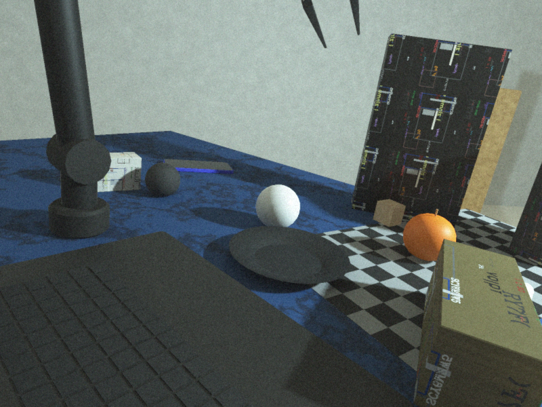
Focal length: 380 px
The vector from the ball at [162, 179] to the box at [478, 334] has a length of 487 millimetres.
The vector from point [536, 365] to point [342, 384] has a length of 130 millimetres.
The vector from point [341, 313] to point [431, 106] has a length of 424 millimetres.
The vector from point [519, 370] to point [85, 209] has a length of 456 millimetres.
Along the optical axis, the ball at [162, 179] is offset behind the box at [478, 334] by 344 millimetres.
